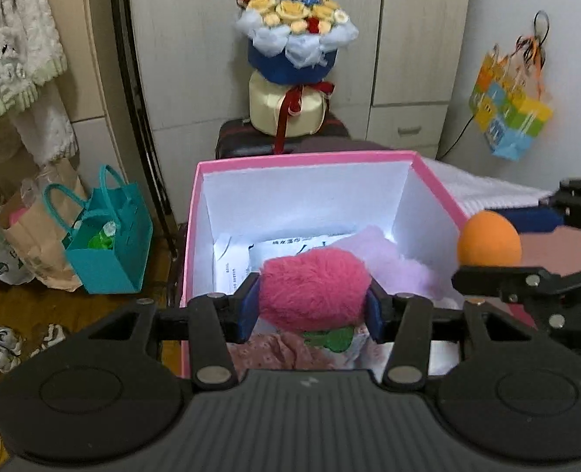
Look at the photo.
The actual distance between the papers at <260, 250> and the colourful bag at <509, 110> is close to 75.7 centimetres.
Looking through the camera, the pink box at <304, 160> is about 28.0 centimetres away.
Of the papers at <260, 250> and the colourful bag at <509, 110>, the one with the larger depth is the colourful bag.
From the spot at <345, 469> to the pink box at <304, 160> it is 26.1 centimetres.
